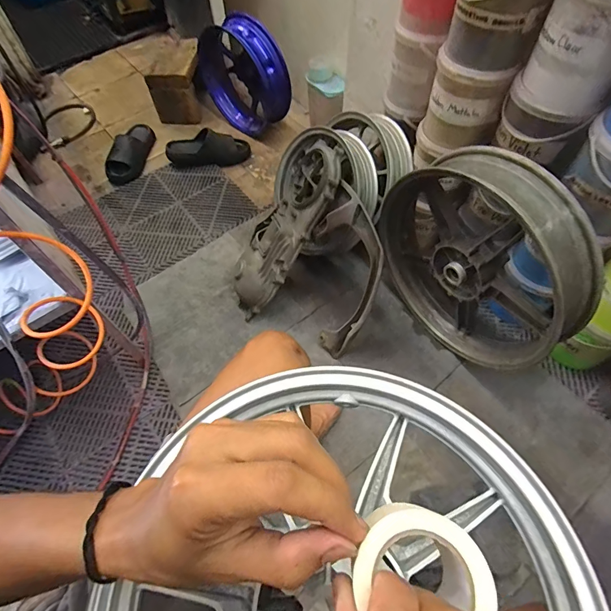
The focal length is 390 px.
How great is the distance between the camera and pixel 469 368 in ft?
3.137

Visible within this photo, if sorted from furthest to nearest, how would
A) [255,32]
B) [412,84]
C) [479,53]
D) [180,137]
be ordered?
[180,137] → [255,32] → [412,84] → [479,53]

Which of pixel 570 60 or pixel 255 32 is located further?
pixel 255 32

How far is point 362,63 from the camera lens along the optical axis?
1.069m

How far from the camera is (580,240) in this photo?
643 mm

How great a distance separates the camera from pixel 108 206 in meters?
1.287

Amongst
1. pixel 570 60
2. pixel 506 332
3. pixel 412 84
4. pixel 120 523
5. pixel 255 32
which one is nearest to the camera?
pixel 120 523

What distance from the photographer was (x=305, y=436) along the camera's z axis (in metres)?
0.189

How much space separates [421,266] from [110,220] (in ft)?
3.197

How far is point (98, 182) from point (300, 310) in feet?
2.981

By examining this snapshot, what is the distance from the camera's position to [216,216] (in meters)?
1.250

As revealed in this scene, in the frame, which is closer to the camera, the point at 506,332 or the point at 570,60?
the point at 570,60

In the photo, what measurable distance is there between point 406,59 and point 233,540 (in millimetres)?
997

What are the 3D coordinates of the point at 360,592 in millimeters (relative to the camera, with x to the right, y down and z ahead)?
(24, 123, 169)

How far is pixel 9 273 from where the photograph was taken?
0.744m

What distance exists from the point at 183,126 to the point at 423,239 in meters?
1.038

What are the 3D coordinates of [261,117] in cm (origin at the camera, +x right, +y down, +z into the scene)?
(-16.3, -69.2, 142.9)

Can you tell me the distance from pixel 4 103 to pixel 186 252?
74.5 cm

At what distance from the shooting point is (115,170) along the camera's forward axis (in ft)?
4.417

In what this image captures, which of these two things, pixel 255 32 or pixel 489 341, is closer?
pixel 489 341

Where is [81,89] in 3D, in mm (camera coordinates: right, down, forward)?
(-974, -937, 1671)

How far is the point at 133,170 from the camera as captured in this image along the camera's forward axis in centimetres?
136.2

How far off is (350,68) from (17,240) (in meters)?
0.970
